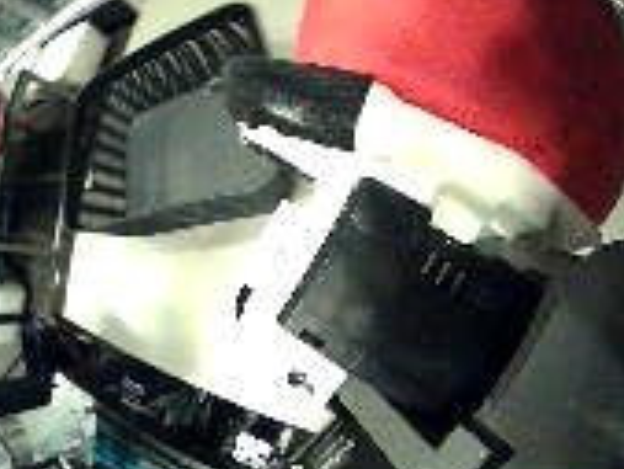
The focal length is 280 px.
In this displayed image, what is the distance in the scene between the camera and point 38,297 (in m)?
1.271

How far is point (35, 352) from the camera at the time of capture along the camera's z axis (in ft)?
2.757

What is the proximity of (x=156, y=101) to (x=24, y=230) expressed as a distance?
207.0 centimetres

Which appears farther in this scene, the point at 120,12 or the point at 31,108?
the point at 31,108

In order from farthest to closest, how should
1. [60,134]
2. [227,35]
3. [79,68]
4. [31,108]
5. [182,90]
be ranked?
[31,108] → [60,134] → [79,68] → [182,90] → [227,35]

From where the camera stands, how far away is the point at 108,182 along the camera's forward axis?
46.7cm

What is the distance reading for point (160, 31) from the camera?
514mm

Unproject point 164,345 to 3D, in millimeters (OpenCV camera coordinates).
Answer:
(-238, 191, 401)

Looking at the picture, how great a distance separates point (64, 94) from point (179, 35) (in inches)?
54.53

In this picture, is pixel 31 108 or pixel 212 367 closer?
pixel 212 367

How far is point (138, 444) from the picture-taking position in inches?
12.49

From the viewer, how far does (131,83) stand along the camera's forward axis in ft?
1.326

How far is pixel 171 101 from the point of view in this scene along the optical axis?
0.466 meters

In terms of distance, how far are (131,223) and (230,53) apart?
33.0 cm

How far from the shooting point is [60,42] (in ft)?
3.876

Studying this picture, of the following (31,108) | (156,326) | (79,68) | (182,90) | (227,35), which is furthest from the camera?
(31,108)

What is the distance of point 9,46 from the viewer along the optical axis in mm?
1501

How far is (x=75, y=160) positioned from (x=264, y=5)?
1.571ft

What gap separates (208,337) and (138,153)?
1.249 feet

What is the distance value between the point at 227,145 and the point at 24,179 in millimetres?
2426

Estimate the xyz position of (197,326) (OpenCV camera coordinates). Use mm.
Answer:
(-173, 148, 398)

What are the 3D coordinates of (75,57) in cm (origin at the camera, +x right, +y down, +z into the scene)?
(-139.7, -122.4, 116.7)

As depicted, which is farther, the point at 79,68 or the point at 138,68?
the point at 79,68
